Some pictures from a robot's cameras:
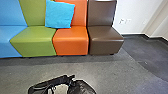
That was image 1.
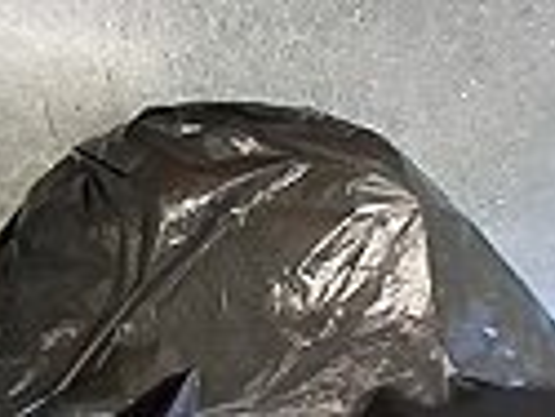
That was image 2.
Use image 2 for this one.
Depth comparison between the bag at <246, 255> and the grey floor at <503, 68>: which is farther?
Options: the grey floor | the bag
the grey floor
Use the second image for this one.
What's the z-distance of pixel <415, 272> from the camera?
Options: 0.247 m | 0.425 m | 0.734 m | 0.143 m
0.143 m
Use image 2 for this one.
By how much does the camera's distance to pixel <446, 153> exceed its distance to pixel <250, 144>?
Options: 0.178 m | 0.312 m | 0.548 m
0.312 m
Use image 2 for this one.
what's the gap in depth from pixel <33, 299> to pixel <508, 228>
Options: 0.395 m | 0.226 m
0.395 m
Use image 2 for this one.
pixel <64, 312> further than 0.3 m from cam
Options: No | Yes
No
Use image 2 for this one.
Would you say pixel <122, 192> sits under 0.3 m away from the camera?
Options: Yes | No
Yes
